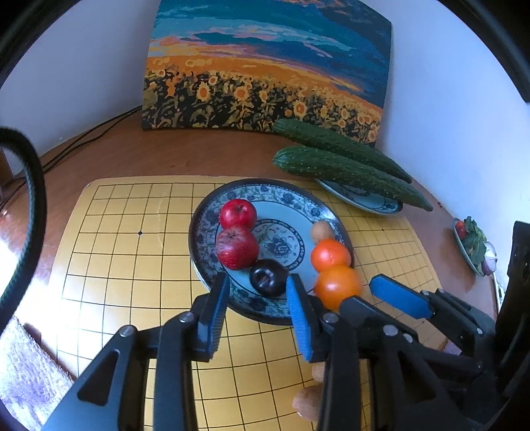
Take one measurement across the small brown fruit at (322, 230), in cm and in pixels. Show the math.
Physical size ≈ 2.1 cm
Edges: (310, 234), (332, 228)
Size in the image = sqrt((332 - 310)^2 + (234 - 228)^2) = 23 px
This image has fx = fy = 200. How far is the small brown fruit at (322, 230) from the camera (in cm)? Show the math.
Depth = focal length * physical size / size in the image = 200 * 2.1 / 23 = 18.3 cm
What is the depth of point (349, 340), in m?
0.06
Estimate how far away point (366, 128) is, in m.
0.37
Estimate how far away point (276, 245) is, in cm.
17.9
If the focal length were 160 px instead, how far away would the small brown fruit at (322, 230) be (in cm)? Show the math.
Depth = focal length * physical size / size in the image = 160 * 2.1 / 23 = 14.6 cm
